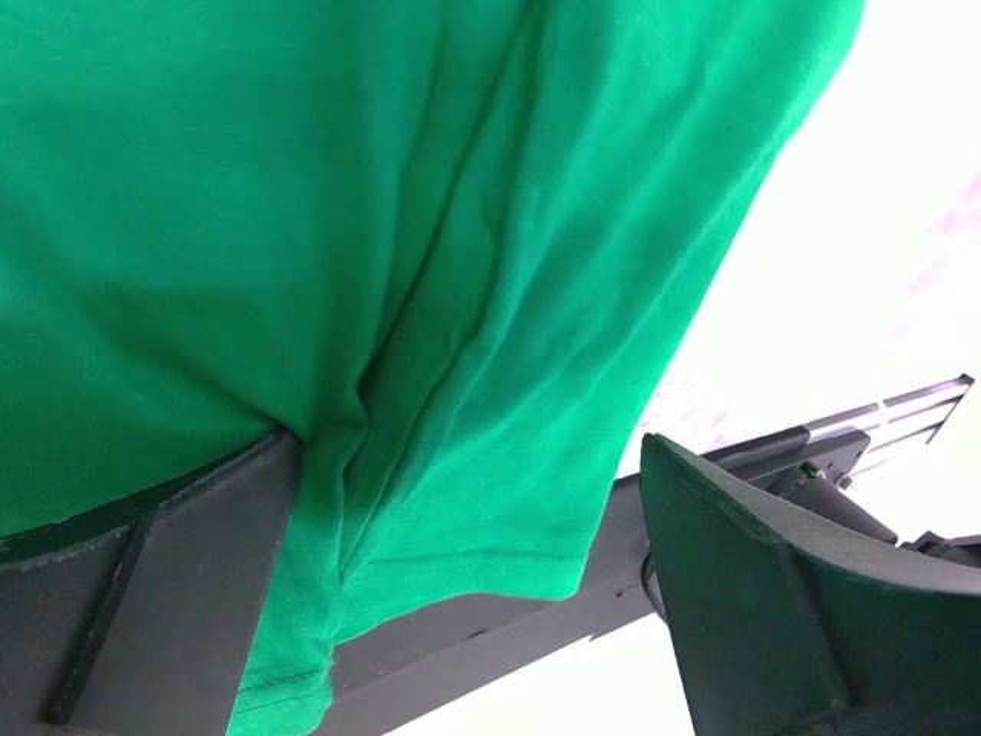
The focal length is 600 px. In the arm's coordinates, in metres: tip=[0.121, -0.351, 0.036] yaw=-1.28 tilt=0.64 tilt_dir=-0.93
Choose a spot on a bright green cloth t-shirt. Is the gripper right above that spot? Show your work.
Bright green cloth t-shirt: pixel (417, 233)
Where the gripper would land: (452, 430)
Error right in the picture ≈ 0.000 m
Error up in the picture ≈ 0.050 m
Picture right, in the arm's axes = (cos(yaw), sin(yaw)) = (cos(-1.28), sin(-1.28)) = (0.287, -0.958)
Picture up, in the arm's axes = (-sin(yaw), cos(yaw)) = (0.958, 0.287)
Move = error right × picture right + error up × picture up = 0.000 × (0.287, -0.958) + 0.050 × (0.958, 0.287) = (0.048, 0.014) m
Target = tip + move = (0.121, -0.351) + (0.048, 0.014) = (0.169, -0.337) m
Length of the move = √(0.048² + 0.014²) = 0.050 m
Lined up (within 0.02 m)? 0.050 ≥ 0.02, so no
